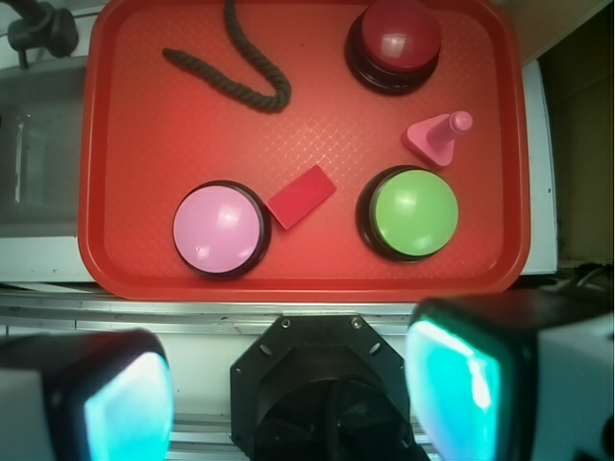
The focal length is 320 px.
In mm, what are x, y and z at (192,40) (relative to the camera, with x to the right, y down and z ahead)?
(-94, -185, 291)

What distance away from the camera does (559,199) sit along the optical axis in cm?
29.5

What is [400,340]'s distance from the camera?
0.286 m

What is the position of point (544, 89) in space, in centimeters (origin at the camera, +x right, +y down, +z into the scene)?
(26.0, -15.0, 30.0)

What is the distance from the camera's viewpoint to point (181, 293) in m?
0.271

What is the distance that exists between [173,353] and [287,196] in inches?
6.85

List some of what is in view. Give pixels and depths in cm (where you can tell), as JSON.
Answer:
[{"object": "red tray", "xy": [116, 144], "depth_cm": 28.5}, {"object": "red button", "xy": [399, 40], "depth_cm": 25.9}, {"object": "pink peg", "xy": [437, 137], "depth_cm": 26.3}, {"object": "dark rope", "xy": [236, 91]}, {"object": "green button", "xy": [415, 214], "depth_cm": 25.7}, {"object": "small red block", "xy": [300, 197], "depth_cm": 27.6}]

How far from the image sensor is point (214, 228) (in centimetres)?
24.6

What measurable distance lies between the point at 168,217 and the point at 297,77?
0.578ft

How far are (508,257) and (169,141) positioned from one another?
33.0 cm

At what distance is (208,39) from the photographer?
29.1 cm

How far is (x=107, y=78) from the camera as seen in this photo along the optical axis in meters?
0.284

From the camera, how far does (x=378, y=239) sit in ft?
0.876

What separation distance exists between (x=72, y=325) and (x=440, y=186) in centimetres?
35.0

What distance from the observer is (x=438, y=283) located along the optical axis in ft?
0.936
